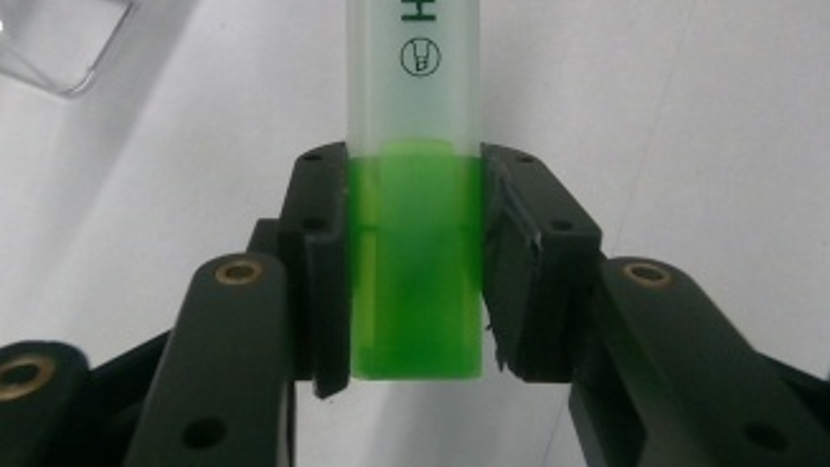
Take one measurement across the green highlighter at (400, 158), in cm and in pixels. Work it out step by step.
True size ~ 2.1 cm
Edge pixels: (351, 159), (478, 157)
Apparent size = sqrt((478 - 351)**2 + (159 - 157)**2) = 127 px
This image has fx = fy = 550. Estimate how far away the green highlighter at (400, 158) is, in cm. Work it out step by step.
Depth = focal length * true size / apparent size = 550 * 2.1 / 127 = 9.1 cm
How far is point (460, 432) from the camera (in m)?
0.159
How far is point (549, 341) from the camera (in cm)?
8.6
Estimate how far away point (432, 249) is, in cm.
9.2
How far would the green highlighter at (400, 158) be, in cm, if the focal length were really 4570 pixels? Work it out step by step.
Depth = focal length * true size / apparent size = 4570 * 2.1 / 127 = 75.6 cm
